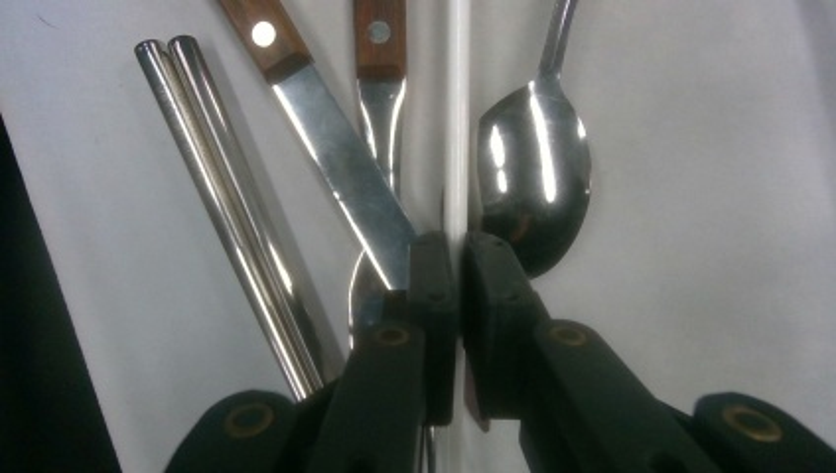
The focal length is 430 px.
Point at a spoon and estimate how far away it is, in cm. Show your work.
Pixel: (533, 152)
Edge pixels: (478, 138), (584, 138)
Apparent size = 584 - 478 = 106 px
True size ≈ 2.7 cm
Distance = focal length * true size / apparent size = 430 * 2.7 / 106 = 11.0 cm
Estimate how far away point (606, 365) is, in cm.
6.1
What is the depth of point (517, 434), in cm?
10.6
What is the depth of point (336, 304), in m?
0.119
